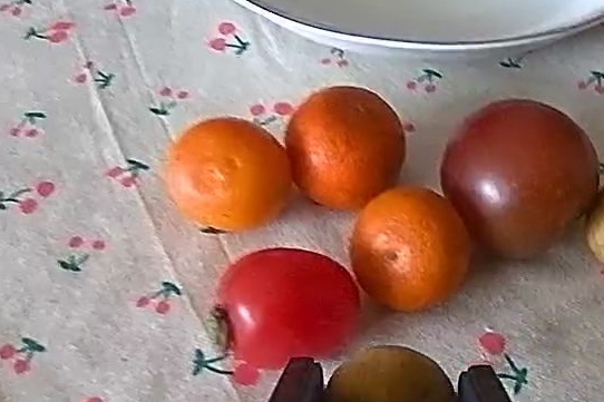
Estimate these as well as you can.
Would shifting the red tomato located at x=289, y=309 to the left, in the camera's view, reduce its clearance from the large dark purplish tomato located at x=520, y=177? -> No.
Trimming the image from the bottom edge upward, which of the large dark purplish tomato located at x=520, y=177 or the red tomato located at x=289, y=309 stays visible longer? -> The large dark purplish tomato.
Viewing this photo on a small screen that starts at the top and scrolls down, which of the large dark purplish tomato located at x=520, y=177 or the red tomato located at x=289, y=309 comes into view last? -> The red tomato.
A cursor meant for the large dark purplish tomato located at x=520, y=177 was placed on the red tomato located at x=289, y=309 by mistake. Which direction, as seen in this photo, corrects it: right or left? -> Right.
